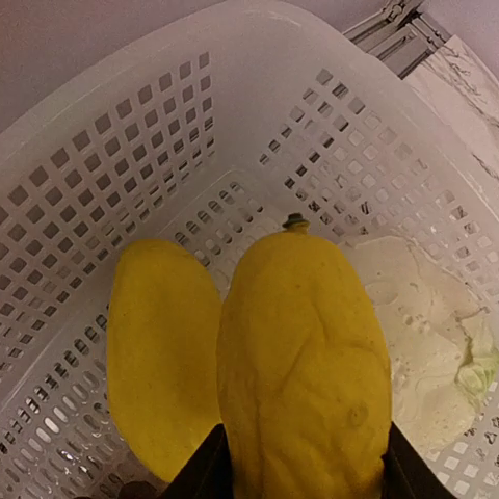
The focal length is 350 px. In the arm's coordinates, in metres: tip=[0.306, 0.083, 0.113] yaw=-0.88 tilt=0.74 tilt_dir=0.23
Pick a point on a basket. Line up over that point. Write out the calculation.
Basket: at (242, 116)
Going straight down, the gripper lands at: (303, 438)
Offset right in the picture: about -0.008 m
Offset up in the picture: about 0.147 m
Picture right, in the arm's axes = (cos(yaw), sin(yaw)) = (cos(-0.88), sin(-0.88)) = (0.637, -0.771)
Picture up, in the arm's axes = (-sin(yaw), cos(yaw)) = (0.771, 0.637)
Move = offset right * picture right + offset up * picture up = -0.008 * (0.637, -0.771) + 0.147 * (0.771, 0.637) = (0.108, 0.100) m
New position = tip + move = (0.306, 0.083) + (0.108, 0.100) = (0.414, 0.183) m
Length of the move = sqrt(0.108^2 + 0.100^2) = 0.147 m
Lined up before the move (within 0.02 m)? 0.147 >= 0.02, so no
